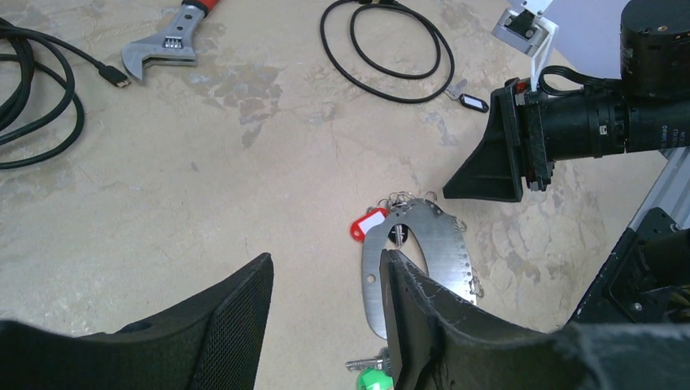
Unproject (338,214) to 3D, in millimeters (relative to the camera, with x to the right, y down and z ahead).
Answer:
(-12, 17, 359)

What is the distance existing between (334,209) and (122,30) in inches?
11.75

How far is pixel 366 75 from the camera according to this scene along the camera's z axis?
0.450 m

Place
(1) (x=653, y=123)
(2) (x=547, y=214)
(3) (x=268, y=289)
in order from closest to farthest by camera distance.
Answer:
(3) (x=268, y=289), (1) (x=653, y=123), (2) (x=547, y=214)

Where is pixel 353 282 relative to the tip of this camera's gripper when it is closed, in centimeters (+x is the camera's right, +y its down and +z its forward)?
(1.1, 5.7, 18.7)

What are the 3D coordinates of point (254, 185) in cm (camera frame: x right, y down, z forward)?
(-9.5, -1.2, 34.4)

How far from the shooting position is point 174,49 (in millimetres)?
364

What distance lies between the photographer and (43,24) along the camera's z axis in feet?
1.140

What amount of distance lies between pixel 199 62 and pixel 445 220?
0.325 meters

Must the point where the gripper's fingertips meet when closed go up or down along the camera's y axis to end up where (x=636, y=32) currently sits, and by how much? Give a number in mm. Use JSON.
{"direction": "up", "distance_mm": 127}

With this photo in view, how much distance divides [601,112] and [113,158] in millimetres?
415

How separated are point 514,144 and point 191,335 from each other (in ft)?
0.974

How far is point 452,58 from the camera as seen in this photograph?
1.663ft

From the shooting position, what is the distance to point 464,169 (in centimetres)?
34.3

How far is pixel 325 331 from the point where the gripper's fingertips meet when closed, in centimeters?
18.7

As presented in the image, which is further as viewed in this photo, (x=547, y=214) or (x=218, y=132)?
(x=547, y=214)

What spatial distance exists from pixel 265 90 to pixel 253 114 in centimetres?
3.7

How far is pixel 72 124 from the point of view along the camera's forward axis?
315 millimetres

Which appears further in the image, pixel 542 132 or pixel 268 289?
pixel 542 132

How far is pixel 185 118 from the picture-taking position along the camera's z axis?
1.154ft

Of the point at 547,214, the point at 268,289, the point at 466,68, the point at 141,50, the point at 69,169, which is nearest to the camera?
the point at 268,289

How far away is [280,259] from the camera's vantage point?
0.323 metres

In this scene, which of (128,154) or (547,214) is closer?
(128,154)

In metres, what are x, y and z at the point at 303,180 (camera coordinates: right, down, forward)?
(-0.048, -0.018, 0.363)

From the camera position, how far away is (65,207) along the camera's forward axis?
28.7cm

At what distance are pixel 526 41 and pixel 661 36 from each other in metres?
0.094

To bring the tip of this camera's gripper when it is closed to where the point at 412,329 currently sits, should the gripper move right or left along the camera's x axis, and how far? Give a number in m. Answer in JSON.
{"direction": "right", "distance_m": 0.026}
